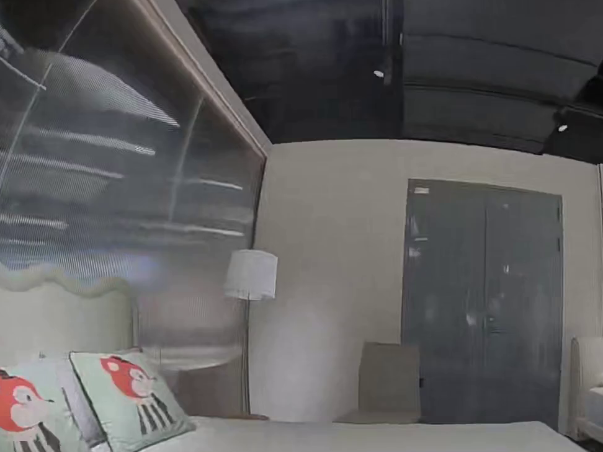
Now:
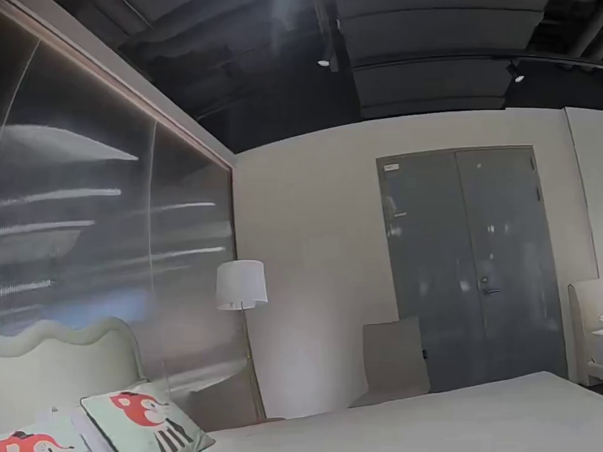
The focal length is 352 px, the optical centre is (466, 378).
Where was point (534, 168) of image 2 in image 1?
[559, 218]
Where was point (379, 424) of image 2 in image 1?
[368, 446]
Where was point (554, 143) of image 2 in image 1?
[584, 197]
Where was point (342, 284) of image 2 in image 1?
[351, 296]
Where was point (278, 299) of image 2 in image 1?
[285, 297]
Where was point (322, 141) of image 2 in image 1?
[360, 150]
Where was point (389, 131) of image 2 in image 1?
[427, 154]
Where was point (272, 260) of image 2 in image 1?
[286, 257]
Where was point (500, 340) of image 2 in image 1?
[496, 381]
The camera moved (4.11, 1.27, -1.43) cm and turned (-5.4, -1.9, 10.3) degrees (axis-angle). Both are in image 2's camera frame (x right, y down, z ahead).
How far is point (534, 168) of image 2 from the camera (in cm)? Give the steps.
Match in image 1: (559, 218)
Lens distortion: too large to triangulate
Estimated depth ≈ 285.7 cm
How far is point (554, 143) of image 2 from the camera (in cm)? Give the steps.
Match in image 1: (584, 197)
Lens distortion: too large to triangulate
Estimated depth ≈ 283.5 cm
